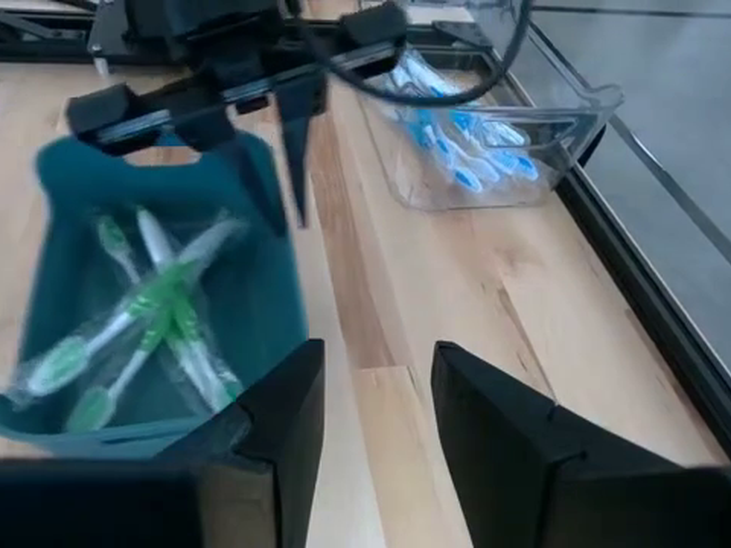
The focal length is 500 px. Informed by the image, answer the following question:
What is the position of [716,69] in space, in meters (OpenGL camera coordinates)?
(1.887, 1.106, -2.778)

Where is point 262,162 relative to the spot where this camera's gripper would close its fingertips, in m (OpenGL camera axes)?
(-0.063, 0.083, -0.170)

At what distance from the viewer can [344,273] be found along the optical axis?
0.369 m

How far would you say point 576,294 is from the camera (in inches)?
15.52

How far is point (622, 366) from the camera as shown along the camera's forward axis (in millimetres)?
357

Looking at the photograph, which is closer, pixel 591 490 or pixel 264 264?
pixel 591 490

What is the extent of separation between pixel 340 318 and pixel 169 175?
0.488ft

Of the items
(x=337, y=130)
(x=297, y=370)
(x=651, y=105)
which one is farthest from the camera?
(x=651, y=105)

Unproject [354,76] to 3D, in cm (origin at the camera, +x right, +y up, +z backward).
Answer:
(-0.7, 11.0, -27.6)

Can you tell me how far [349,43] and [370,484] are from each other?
9.33 inches

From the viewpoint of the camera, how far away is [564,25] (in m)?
2.882

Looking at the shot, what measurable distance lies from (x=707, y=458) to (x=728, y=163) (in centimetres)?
235.9

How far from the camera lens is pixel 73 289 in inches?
11.64

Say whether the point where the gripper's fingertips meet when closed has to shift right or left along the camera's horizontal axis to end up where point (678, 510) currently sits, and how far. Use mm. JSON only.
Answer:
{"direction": "right", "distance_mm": 22}

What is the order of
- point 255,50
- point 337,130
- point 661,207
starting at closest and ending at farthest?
1. point 255,50
2. point 337,130
3. point 661,207

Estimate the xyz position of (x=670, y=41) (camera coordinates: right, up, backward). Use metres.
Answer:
(1.744, 1.332, -2.935)

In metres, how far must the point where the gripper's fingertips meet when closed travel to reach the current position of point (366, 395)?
0.208

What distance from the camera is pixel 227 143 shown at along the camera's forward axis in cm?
25.8

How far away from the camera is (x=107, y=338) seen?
0.252 m

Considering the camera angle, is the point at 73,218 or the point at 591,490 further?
the point at 73,218

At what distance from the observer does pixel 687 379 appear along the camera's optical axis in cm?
35.2

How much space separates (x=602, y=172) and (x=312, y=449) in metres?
2.171

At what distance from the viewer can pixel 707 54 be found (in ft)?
9.484

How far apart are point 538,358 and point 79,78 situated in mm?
490

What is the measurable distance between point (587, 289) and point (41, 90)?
0.521 metres

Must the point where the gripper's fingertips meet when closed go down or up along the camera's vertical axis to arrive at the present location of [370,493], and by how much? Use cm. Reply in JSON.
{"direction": "down", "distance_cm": 10.2}
